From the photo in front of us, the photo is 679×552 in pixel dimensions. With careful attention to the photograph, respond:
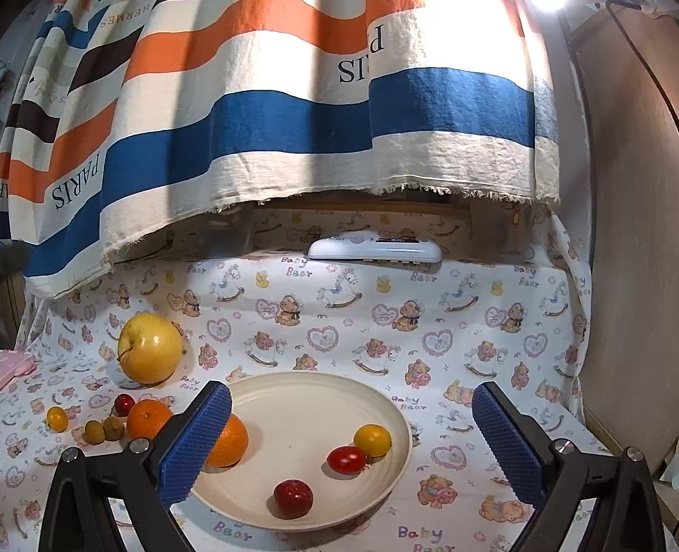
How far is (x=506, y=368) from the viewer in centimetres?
29.3

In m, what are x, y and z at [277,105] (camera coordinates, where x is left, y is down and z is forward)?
(0.062, -0.170, 0.251)

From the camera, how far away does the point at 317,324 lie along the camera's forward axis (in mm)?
325

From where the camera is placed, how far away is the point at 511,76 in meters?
0.19

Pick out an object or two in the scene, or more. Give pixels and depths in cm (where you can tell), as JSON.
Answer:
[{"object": "striped cloth", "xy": [305, 121], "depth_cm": 29.2}, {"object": "cream plate", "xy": [305, 406], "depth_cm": 27.2}, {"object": "small yellow tomato", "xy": [56, 418]}, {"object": "white remote", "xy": [375, 251], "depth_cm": 29.7}, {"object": "yellow cherry tomato", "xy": [373, 439], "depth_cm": 19.9}, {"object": "red cherry tomato", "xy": [348, 458], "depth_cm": 18.5}]

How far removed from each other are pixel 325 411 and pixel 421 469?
11.1 cm

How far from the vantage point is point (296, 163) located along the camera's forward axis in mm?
292

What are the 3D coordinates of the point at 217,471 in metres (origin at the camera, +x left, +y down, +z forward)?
(0.100, 0.152, 0.178)

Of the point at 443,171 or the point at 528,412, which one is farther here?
the point at 528,412

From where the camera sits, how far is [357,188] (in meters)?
0.35

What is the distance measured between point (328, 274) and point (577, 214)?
33.0 centimetres

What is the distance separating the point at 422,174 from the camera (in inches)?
9.20

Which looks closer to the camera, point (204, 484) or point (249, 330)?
point (204, 484)

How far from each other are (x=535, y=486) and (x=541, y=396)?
0.33 metres

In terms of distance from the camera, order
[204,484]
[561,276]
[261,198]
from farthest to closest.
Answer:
[561,276], [261,198], [204,484]

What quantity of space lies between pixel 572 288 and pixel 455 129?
24.0 cm

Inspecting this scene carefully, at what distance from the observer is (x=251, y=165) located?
24.6cm

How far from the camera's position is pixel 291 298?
31.8 cm
